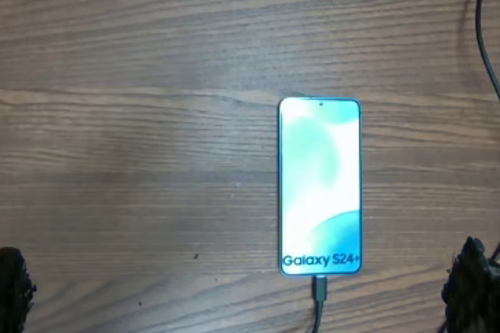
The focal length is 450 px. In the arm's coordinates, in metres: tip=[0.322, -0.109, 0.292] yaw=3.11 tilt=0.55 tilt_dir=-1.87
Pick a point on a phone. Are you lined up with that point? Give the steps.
Phone: at (319, 121)
Where the gripper would land: (189, 179)
Error right in the picture ≈ 0.114 m
Error up in the picture ≈ 0.052 m
Picture right, in the arm's axes = (cos(yaw), sin(yaw)) = (cos(3.11), sin(3.11)) = (-1.000, 0.032)
Picture up, in the arm's axes = (-sin(yaw), cos(yaw)) = (-0.032, -1.000)
Move = error right × picture right + error up × picture up = 0.114 × (-1.000, 0.032) + 0.052 × (-0.032, -1.000) = (-0.116, -0.048) m
Goal = tip + move = (0.322, -0.109) + (-0.116, -0.048) = (0.206, -0.157) m
Length of the move = √((-0.116)² + (-0.048)²) = 0.126 m
Lined up (within 0.02 m)? 0.126 ≥ 0.02, so no
